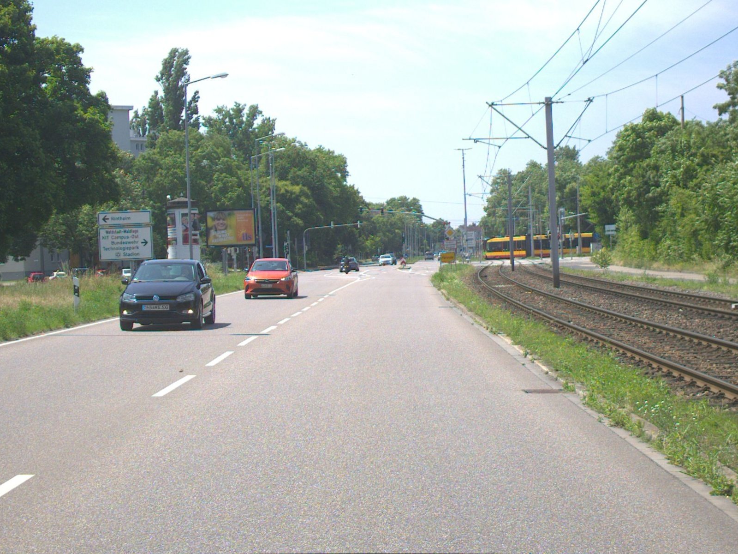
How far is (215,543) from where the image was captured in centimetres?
837

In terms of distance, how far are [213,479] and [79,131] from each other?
210ft

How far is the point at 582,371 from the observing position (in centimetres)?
1909

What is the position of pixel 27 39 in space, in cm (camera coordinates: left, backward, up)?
(1584, -7325, 1096)

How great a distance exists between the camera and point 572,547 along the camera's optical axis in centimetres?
830

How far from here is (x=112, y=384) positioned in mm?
18890

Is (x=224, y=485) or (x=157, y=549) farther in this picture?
(x=224, y=485)

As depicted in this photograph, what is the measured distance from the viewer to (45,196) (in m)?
71.3

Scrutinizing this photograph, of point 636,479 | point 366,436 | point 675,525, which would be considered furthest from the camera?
point 366,436

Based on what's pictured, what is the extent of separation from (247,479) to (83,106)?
65255 mm

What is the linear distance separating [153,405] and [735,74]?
5550 centimetres

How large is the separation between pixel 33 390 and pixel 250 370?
346cm

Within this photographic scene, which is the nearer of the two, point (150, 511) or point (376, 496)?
point (150, 511)

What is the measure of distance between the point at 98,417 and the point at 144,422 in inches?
28.9

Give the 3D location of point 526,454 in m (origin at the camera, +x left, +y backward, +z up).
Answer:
(-1.21, -12.16, -1.35)

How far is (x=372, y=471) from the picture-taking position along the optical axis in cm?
1108

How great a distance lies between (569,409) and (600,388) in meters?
1.75

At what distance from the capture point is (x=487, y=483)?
10582mm

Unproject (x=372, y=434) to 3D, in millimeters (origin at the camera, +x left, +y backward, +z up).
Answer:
(-28, -13470, -1331)

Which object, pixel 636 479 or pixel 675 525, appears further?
pixel 636 479

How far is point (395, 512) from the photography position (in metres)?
9.49

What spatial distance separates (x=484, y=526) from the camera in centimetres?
895

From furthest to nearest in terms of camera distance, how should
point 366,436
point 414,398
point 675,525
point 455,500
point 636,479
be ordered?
1. point 414,398
2. point 366,436
3. point 636,479
4. point 455,500
5. point 675,525
